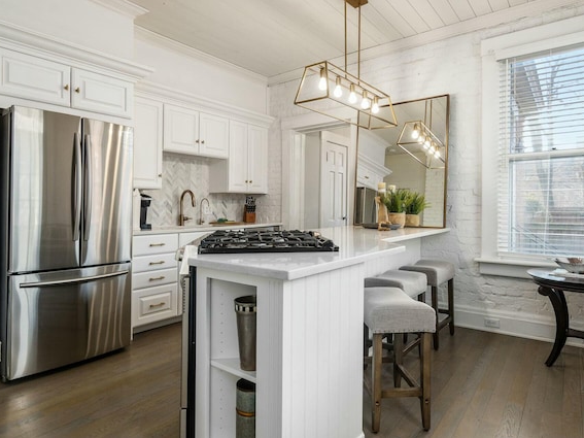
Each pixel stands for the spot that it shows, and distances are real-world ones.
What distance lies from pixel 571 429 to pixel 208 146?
384cm

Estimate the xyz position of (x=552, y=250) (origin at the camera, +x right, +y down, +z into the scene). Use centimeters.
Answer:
(219, 27, 322)

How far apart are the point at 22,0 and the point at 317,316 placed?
305 cm

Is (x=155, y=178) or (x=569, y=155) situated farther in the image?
(x=155, y=178)

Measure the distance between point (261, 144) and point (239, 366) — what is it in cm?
379

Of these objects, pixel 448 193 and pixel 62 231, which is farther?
pixel 448 193

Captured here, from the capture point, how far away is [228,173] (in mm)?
4583

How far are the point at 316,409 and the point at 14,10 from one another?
3230mm

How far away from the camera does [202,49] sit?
14.1ft

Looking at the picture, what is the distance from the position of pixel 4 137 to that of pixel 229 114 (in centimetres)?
243

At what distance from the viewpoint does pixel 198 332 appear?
5.37ft

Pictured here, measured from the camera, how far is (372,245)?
2.03 meters

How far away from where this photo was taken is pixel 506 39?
132 inches

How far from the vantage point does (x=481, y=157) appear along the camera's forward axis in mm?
3519

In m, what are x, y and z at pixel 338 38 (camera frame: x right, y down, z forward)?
(0.47, -1.83, 3.94)

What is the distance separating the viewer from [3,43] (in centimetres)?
260

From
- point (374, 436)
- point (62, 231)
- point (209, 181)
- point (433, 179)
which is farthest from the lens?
point (209, 181)

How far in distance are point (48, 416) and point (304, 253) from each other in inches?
67.0

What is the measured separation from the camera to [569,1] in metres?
3.08

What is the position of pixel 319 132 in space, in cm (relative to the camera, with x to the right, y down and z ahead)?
(38, -118, 530)

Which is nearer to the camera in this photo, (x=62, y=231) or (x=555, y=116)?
(x=62, y=231)

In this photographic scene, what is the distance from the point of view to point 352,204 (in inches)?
170

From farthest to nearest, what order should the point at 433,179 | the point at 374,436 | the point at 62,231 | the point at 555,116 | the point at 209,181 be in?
the point at 209,181 > the point at 433,179 > the point at 555,116 > the point at 62,231 > the point at 374,436
